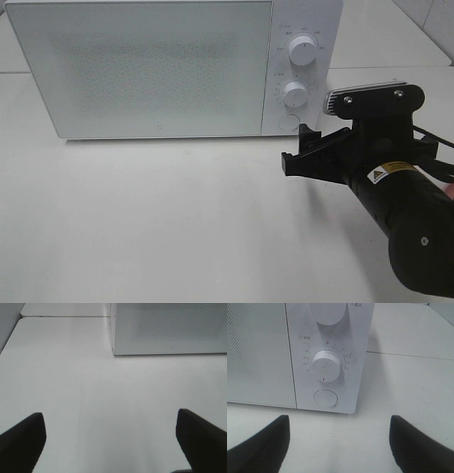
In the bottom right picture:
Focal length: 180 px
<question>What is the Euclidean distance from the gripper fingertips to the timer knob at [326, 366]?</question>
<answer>~10.5 centimetres</answer>
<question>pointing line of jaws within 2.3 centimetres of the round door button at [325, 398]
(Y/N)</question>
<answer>N</answer>
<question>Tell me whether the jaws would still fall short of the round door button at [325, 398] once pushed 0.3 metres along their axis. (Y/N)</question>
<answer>N</answer>
